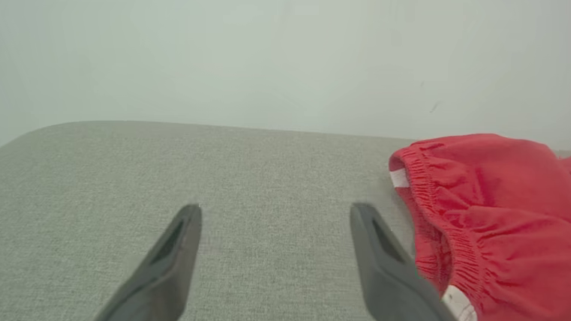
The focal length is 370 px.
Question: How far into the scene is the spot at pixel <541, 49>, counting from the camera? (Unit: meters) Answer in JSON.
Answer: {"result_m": 0.627}

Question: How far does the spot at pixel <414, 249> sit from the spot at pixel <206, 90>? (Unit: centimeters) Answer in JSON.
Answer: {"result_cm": 48.1}

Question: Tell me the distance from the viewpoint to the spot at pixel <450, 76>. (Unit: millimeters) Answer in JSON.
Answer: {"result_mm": 642}

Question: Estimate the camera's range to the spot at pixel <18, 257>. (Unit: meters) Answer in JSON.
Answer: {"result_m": 0.240}

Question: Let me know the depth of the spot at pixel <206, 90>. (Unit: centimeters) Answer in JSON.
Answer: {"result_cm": 64.2}

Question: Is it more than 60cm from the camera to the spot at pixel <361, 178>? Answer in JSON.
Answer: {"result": false}

